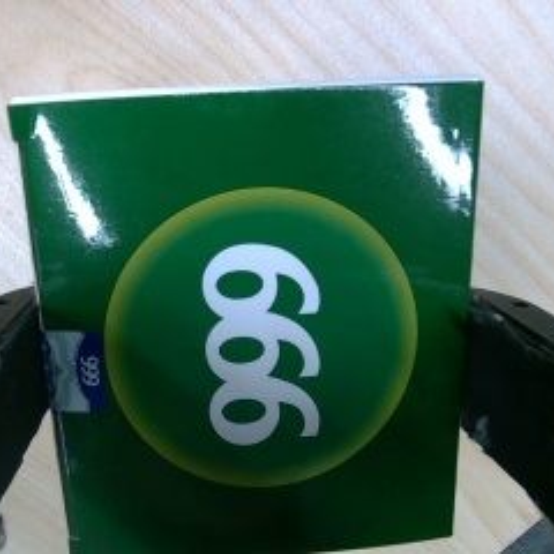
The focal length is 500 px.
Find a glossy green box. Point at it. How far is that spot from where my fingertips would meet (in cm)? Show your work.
Where the fingertips would meet: at (244, 305), depth ≈ 11.2 cm
Glossy green box: at (250, 213), depth ≈ 7.9 cm
Forward = object depth - fingertip depth = 7.9 - 11.2 = -3.3 cm
Right of the fingertips ≈ -0.2 cm
Down from the fingertips ≈ -1.6 cm
Straight-line distance = √(forward² + right² + down²) = √((-3.3)² + (-0.2)² + (-1.6)²) = 3.7 cm
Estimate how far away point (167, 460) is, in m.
0.09
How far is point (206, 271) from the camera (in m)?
0.08
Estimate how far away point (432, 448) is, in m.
0.09
